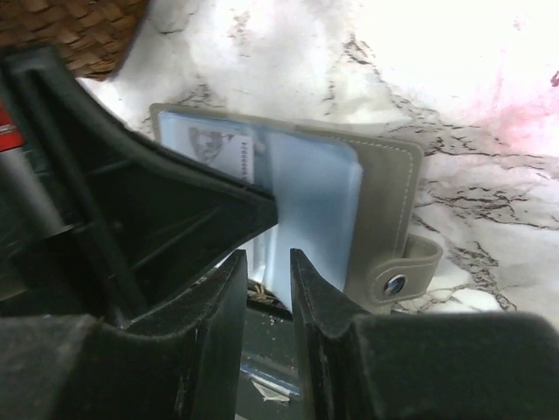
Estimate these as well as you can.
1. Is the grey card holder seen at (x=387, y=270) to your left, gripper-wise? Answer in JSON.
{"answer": false}
